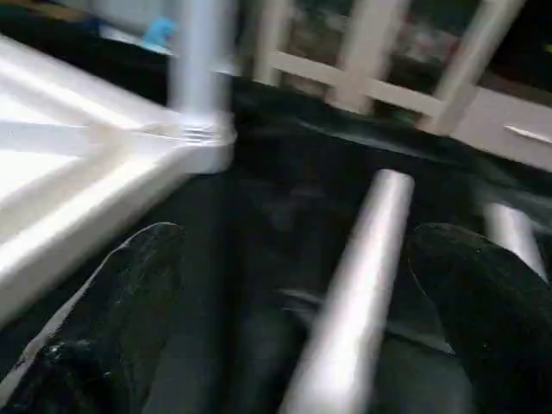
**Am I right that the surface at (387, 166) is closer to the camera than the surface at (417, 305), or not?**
No

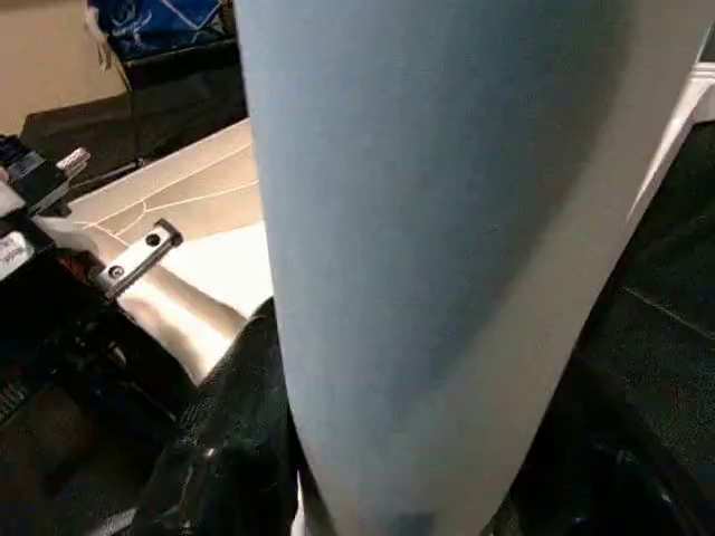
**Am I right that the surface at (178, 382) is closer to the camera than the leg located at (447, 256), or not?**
No

